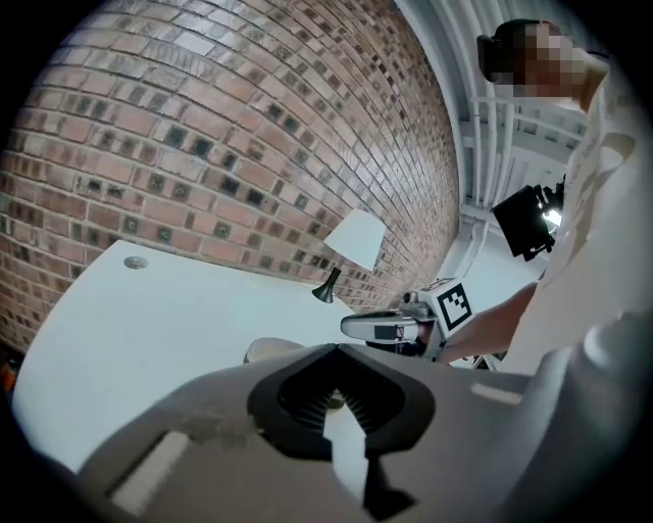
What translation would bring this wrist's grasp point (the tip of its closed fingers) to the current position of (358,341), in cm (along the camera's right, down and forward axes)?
(8.3, 19.2, 34.1)

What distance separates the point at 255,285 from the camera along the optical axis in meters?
0.44

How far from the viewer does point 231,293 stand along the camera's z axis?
1.131ft

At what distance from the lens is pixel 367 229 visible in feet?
1.69

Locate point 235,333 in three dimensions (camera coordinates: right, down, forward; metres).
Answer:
(-0.179, 0.132, 0.251)

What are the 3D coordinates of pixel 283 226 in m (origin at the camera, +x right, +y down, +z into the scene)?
(-0.157, -0.127, 0.501)

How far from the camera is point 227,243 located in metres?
0.41

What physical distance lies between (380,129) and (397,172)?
25.1 centimetres

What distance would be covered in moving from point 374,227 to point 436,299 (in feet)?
1.28

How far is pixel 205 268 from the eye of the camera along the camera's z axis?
366 mm

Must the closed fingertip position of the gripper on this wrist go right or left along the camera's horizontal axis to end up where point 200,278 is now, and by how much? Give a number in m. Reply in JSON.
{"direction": "left", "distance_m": 0.331}

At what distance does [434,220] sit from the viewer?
1308 millimetres

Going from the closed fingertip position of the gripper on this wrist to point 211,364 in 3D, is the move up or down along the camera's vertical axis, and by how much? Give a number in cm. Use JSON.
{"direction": "down", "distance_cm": 9.5}

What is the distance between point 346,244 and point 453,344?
0.40 meters

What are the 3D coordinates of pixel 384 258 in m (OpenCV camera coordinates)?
(0.365, -0.032, 0.999)

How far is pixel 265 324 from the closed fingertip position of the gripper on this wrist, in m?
0.28

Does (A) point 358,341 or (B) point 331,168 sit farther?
(B) point 331,168

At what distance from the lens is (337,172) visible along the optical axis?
0.52m

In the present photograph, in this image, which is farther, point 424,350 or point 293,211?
point 293,211

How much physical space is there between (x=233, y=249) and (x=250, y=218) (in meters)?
0.11

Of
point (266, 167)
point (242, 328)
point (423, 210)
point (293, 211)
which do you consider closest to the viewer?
point (242, 328)

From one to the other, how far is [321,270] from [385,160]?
60.5cm

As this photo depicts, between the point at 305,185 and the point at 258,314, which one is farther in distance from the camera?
the point at 305,185

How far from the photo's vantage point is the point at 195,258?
36.6 centimetres

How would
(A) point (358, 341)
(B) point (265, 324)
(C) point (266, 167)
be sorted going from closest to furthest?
(B) point (265, 324) < (C) point (266, 167) < (A) point (358, 341)

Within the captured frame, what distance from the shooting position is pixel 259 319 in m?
0.33

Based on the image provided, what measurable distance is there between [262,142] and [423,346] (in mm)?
577
